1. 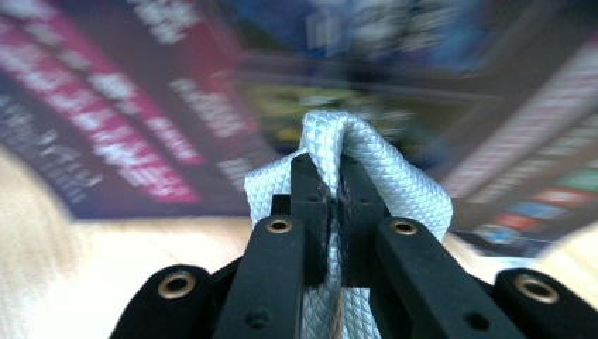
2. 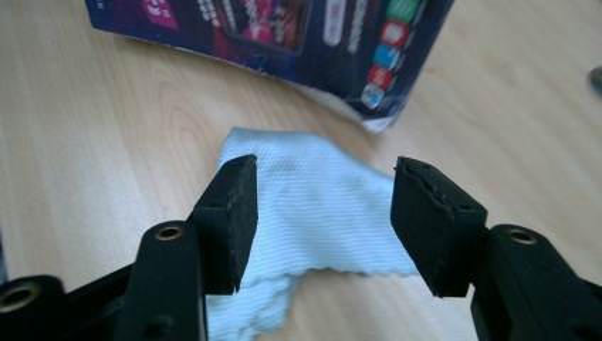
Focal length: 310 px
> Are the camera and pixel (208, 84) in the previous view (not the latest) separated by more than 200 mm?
No.
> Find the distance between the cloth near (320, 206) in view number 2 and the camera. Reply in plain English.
216 mm, roughly.
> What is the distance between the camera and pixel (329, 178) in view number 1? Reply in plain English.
91 mm, roughly.
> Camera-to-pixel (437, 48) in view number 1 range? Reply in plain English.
The camera is 103 mm from pixel (437, 48) in view number 1.
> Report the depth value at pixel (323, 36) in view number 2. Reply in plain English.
188 mm or so.
